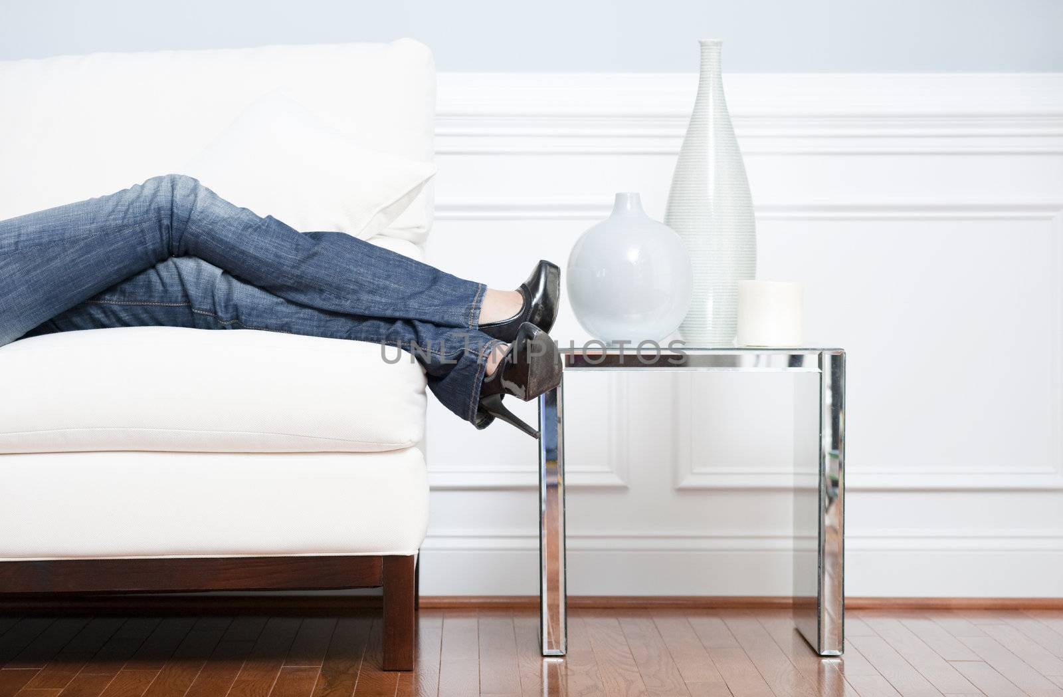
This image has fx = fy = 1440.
width of the white candle in scene (metres):
0.1
the white vase @ x=713, y=211 long side (metres):
0.5
lens-to-white vase @ x=713, y=211 distance (metres):
2.4
the black high heel shoe @ x=522, y=375 range from camera (metres):
2.1
